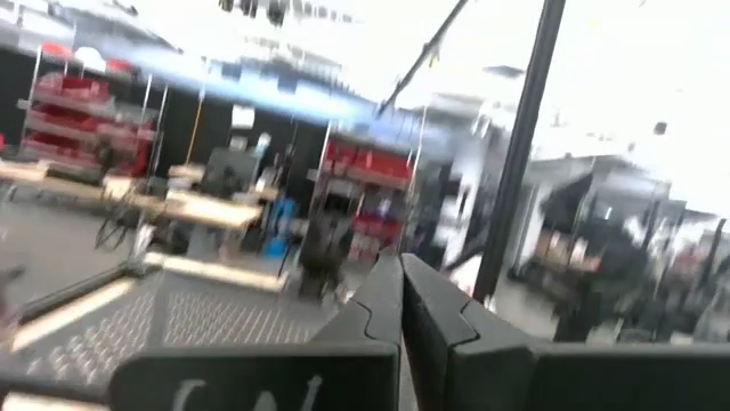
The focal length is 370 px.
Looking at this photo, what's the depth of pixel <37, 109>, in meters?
~3.859 m
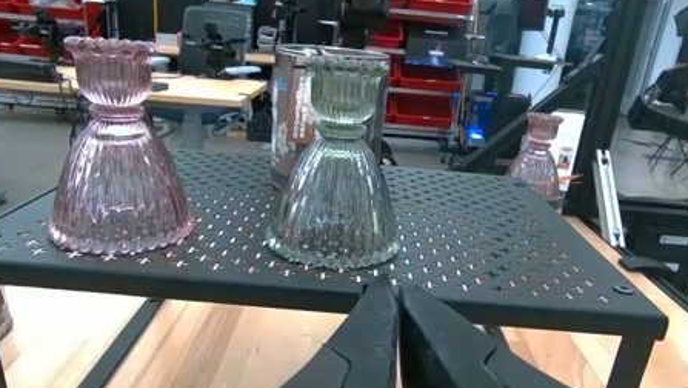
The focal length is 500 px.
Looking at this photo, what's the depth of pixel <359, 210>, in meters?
~0.235 m
